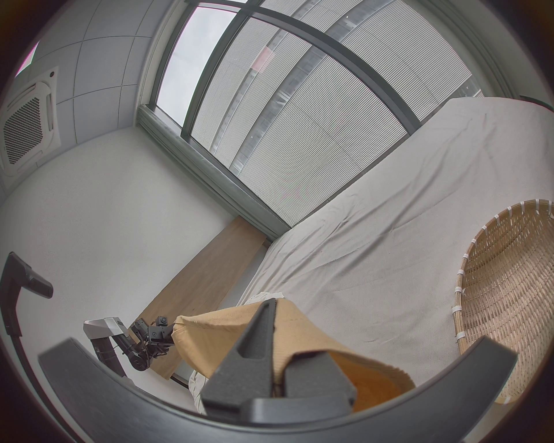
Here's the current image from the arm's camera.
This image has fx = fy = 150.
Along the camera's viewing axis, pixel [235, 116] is 118.4 centimeters out.
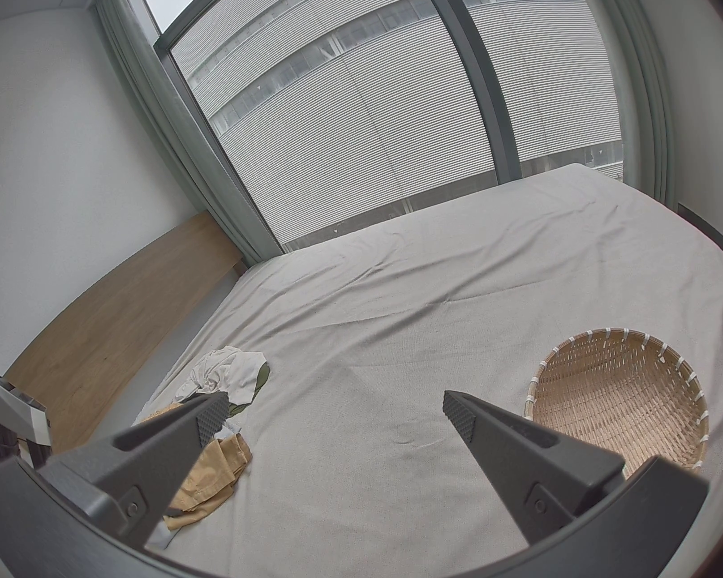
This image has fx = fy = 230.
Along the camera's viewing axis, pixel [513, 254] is 56.3 centimeters out.
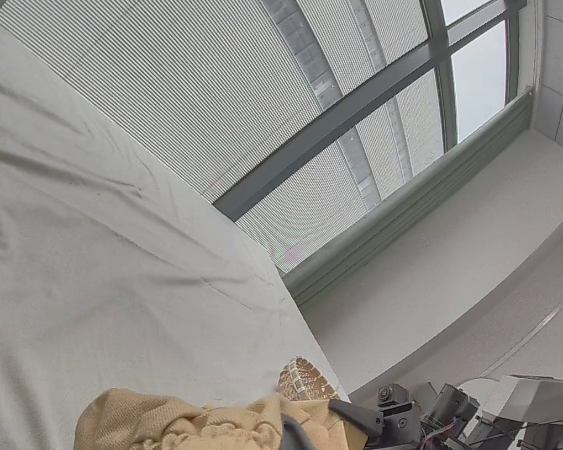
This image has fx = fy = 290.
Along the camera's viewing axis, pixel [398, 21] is 138.4 centimeters out.
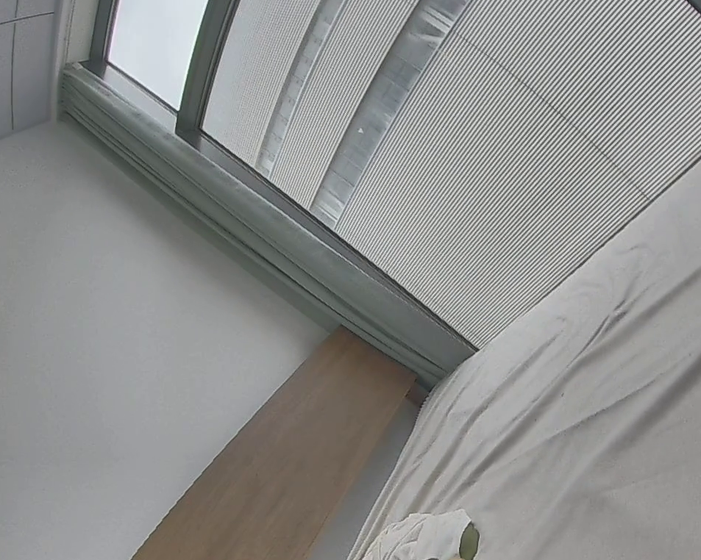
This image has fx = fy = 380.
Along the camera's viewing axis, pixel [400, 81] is 123.4 centimeters out.
